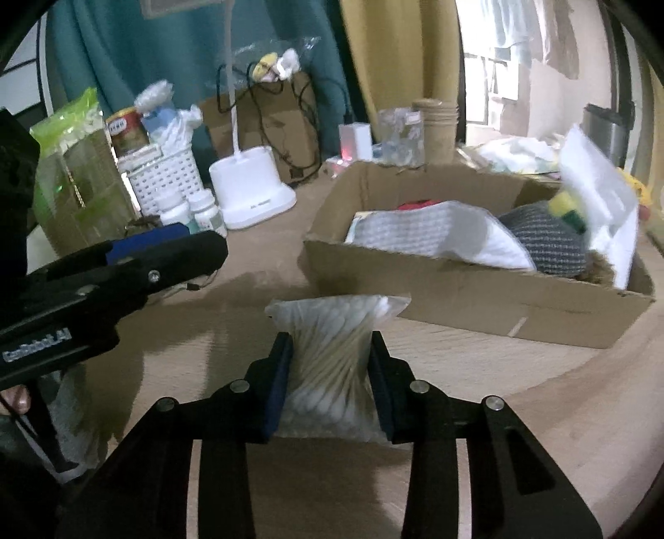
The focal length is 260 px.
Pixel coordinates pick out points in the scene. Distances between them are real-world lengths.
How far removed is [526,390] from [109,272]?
0.720ft

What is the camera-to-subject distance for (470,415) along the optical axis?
0.209ft

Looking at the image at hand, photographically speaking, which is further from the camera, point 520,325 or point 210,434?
point 520,325

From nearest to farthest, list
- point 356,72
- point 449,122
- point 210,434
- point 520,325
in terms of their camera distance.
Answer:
point 210,434, point 520,325, point 449,122, point 356,72

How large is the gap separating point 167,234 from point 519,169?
0.459 metres

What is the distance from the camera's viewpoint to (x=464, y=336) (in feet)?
0.500

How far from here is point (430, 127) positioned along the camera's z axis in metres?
0.309

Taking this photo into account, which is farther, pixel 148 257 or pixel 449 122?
pixel 449 122

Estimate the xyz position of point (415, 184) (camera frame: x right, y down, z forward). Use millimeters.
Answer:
(80, -80, 217)

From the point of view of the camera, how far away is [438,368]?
0.462ft

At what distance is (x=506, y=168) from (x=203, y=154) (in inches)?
19.95

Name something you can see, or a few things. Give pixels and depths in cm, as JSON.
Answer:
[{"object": "cardboard box", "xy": [477, 303], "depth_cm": 13.1}]

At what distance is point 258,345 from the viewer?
0.176 m

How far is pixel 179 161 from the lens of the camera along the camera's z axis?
0.265 m

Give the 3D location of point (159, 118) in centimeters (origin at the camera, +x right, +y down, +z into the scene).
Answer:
(-21.1, -19.1, 22.5)

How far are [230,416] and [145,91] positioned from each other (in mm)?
352

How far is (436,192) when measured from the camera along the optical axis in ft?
0.695

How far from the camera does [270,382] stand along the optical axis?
0.267 feet
